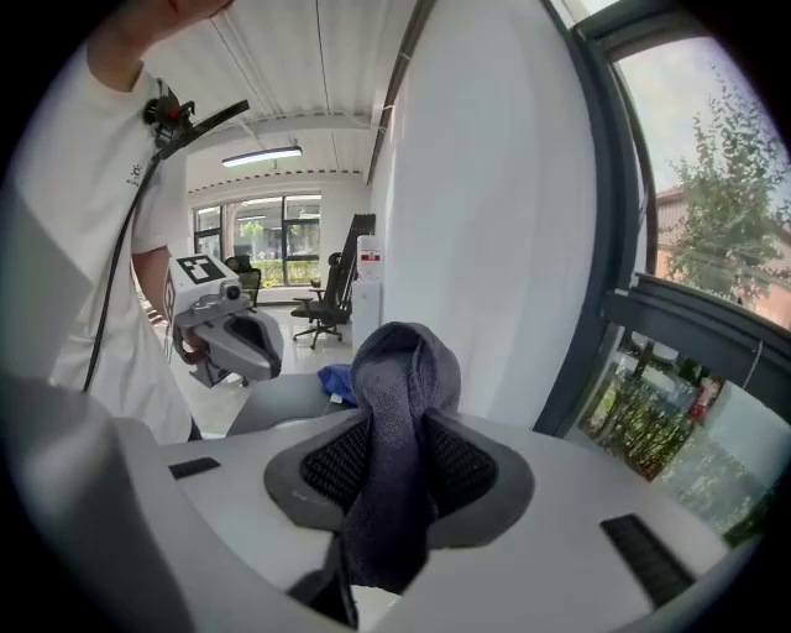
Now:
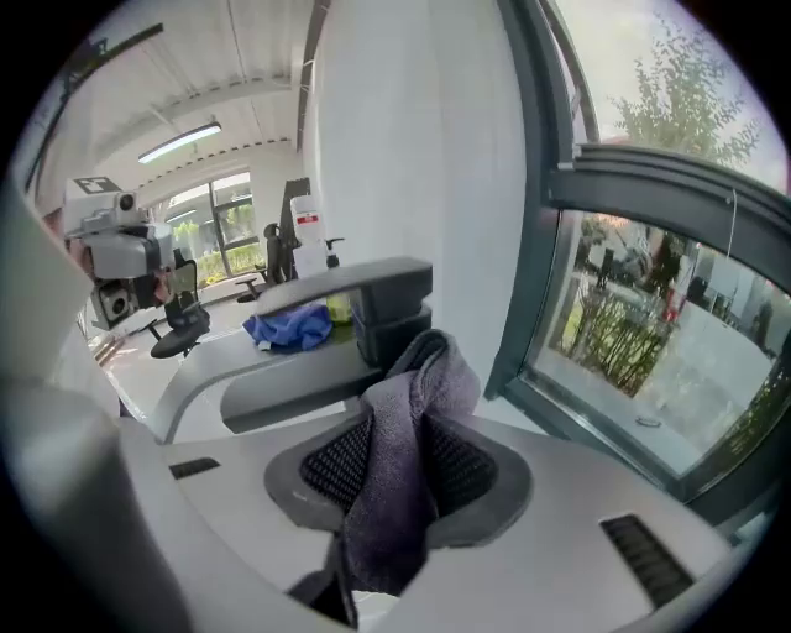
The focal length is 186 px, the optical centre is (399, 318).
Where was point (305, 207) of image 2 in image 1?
[371, 246]
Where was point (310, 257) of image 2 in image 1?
[366, 293]
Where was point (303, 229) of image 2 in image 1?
[364, 265]
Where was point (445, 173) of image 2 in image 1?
[520, 311]
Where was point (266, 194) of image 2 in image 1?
[333, 219]
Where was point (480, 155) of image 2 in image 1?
[551, 289]
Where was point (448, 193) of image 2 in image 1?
[518, 326]
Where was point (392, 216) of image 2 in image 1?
[463, 311]
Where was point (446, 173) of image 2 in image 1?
[521, 311]
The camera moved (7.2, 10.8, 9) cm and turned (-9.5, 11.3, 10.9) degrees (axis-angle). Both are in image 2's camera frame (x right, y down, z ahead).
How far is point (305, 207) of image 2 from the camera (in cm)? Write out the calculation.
Match in image 1: (371, 246)
Lens distortion: too large to triangulate
Depth: about 142.5 cm
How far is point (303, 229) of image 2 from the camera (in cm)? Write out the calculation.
Match in image 1: (364, 265)
Lens distortion: too large to triangulate
Depth: about 151.3 cm
